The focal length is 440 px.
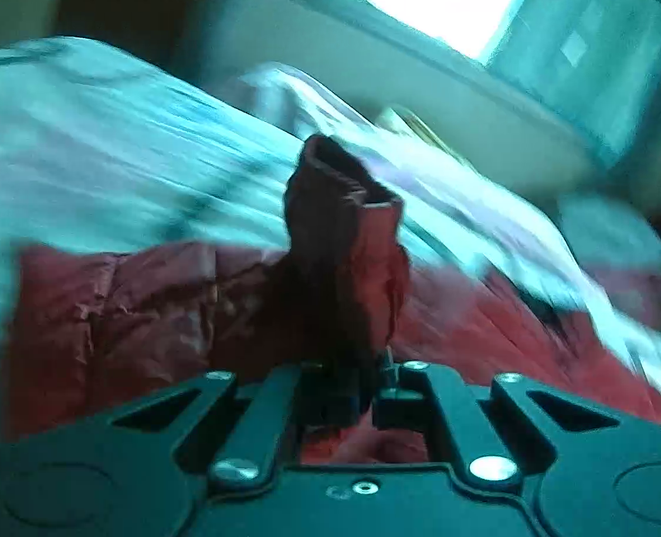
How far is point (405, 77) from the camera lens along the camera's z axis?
1.561m

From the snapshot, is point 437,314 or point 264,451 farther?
point 437,314

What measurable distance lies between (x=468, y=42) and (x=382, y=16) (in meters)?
0.382

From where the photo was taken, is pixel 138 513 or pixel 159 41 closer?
pixel 138 513

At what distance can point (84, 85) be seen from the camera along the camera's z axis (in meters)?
0.386

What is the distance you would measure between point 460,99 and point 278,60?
72.5cm

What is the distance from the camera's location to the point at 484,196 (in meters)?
0.735

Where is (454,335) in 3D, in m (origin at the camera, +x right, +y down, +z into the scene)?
(0.094, 0.052, 0.325)

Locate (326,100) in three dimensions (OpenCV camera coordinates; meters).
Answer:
(-0.013, -0.395, 0.989)

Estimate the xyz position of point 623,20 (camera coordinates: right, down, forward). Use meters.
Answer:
(1.243, -1.059, 1.357)

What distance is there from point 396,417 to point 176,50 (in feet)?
5.922

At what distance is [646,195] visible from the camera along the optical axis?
1622 mm

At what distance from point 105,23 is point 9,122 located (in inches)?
65.25

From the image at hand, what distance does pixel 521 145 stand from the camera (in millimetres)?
1652

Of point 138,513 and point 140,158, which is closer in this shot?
point 138,513

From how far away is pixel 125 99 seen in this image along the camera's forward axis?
1.335 feet

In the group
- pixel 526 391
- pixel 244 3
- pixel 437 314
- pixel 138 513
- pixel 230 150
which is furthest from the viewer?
pixel 244 3

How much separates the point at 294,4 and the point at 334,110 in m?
0.805

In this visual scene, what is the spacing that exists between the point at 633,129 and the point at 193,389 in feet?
6.494

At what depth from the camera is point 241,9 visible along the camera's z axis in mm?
1457

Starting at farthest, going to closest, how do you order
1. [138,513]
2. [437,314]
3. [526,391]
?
[437,314], [526,391], [138,513]

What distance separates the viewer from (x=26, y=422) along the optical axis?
153 mm

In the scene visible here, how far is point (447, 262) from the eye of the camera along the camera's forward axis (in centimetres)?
46.0
